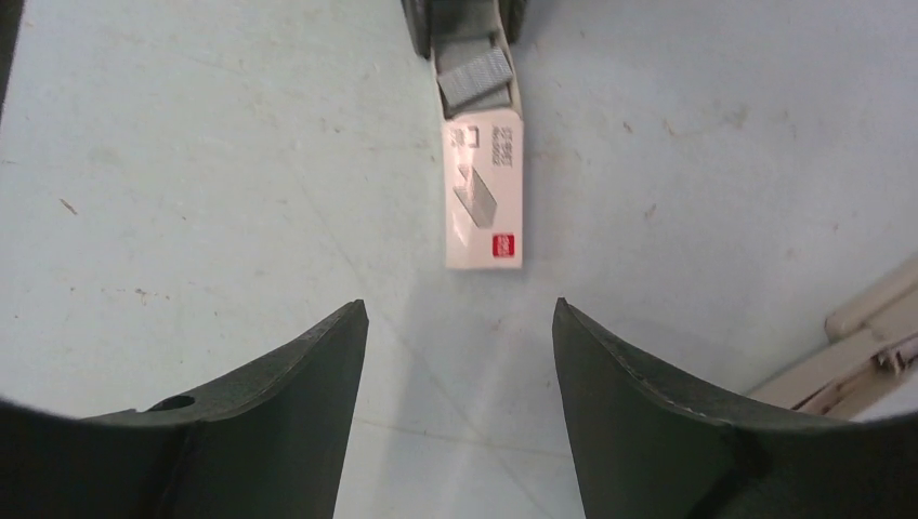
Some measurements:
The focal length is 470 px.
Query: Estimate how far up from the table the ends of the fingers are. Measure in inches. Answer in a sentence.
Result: The drop is 1.8 inches.
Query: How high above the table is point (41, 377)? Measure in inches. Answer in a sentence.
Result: It's 0.0 inches up.
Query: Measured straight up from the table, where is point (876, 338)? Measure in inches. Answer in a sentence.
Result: It's 0.8 inches up.
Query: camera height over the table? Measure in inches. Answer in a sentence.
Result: The camera is at 7.4 inches.
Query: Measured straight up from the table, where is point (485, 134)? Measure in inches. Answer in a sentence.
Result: It's 0.7 inches up.
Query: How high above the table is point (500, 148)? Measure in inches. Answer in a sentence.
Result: Its height is 0.7 inches.
